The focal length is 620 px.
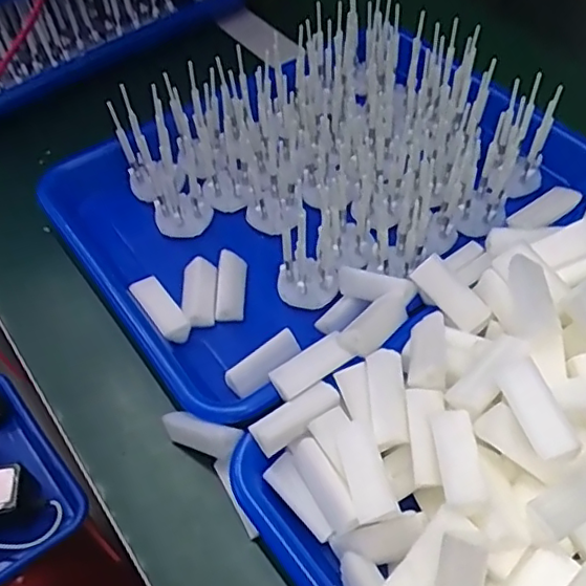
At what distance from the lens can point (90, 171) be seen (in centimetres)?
45.0

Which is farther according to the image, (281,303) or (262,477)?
(281,303)

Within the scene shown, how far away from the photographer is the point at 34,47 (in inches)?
20.82

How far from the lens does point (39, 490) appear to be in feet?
2.147

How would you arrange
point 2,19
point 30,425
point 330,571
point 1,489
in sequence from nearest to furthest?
point 330,571 → point 2,19 → point 1,489 → point 30,425

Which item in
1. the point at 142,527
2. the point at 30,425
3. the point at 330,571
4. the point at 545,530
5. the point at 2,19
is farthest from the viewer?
the point at 30,425

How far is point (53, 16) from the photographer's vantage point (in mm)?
534

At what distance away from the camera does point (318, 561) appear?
28.6cm

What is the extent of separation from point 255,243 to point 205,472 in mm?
169

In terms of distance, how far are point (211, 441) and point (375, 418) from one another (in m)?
0.086

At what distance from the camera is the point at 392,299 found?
343mm

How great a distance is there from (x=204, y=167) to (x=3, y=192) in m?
0.162

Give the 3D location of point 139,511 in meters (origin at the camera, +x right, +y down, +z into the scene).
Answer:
(-0.080, 0.114, 0.317)

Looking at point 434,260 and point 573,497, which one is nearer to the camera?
point 573,497

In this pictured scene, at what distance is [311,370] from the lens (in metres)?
0.321

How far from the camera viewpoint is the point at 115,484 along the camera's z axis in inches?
12.87

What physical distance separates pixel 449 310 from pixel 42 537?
1.668ft

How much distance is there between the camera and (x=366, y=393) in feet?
0.995

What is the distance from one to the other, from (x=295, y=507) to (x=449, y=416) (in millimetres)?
87

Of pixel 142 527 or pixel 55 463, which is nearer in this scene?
pixel 142 527

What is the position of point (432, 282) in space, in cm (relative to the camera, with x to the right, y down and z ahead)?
(7.6, -0.5, 33.6)

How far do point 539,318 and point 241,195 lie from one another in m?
0.225

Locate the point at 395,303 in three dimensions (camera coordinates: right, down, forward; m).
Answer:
(0.057, 0.006, 0.342)
